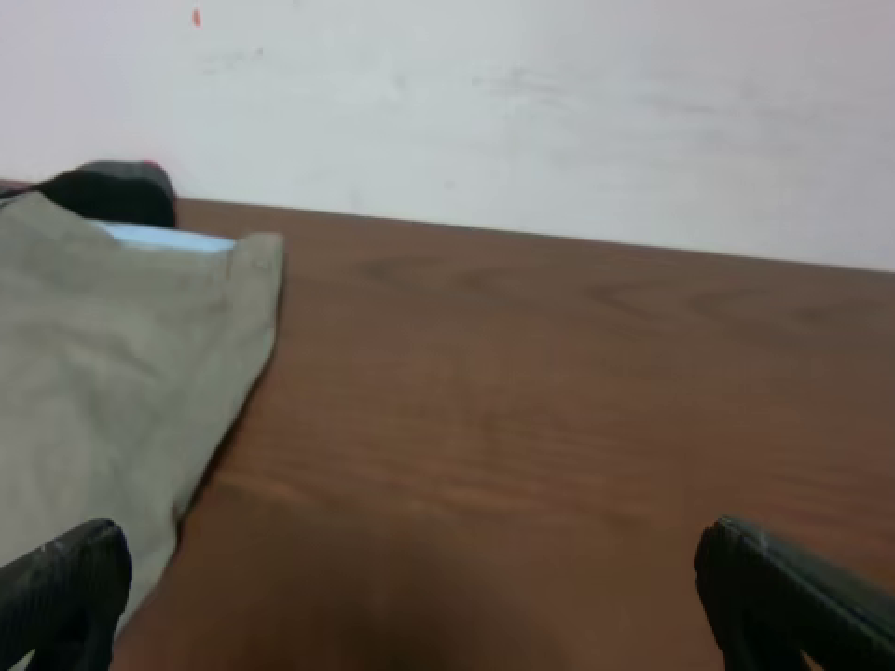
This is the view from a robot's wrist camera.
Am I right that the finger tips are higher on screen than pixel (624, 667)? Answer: yes
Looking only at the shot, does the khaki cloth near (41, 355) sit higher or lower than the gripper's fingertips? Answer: higher
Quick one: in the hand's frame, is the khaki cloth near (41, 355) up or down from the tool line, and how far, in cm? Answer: 8.5 cm down
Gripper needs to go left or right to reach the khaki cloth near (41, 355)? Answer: left
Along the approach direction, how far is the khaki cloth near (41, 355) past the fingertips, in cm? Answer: around 22.5 cm
